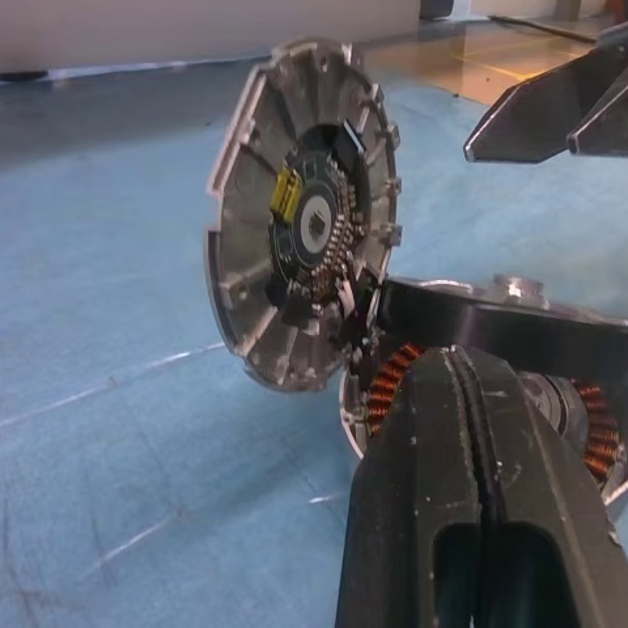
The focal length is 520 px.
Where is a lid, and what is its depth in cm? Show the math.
Pixel: (305, 183)
Edge pixels: (302, 41), (302, 389)
Span in pixels = 389 − 41 = 348 px
Actual span ≈ 8.5 cm
Distance = focal length × actual span / span in pixels = 520 × 8.5 / 348 = 12.7 cm
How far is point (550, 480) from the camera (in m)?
0.064
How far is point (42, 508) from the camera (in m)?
0.157
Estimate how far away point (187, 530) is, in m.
0.154
